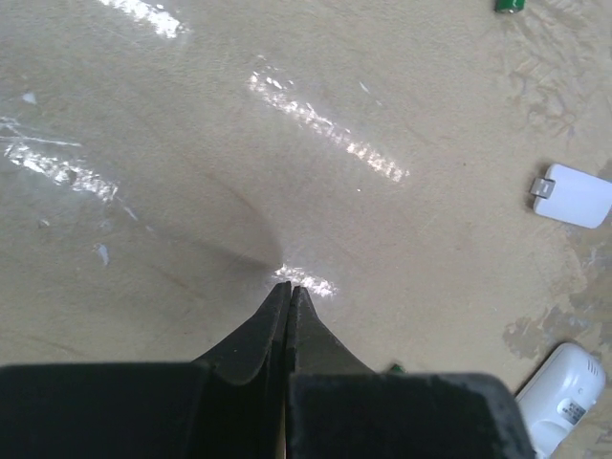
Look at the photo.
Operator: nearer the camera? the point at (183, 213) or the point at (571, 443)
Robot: point at (183, 213)
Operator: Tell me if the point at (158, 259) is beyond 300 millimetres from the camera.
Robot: No
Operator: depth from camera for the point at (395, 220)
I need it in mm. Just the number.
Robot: 177
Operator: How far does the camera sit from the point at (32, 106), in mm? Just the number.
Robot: 124
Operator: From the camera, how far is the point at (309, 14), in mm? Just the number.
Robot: 140
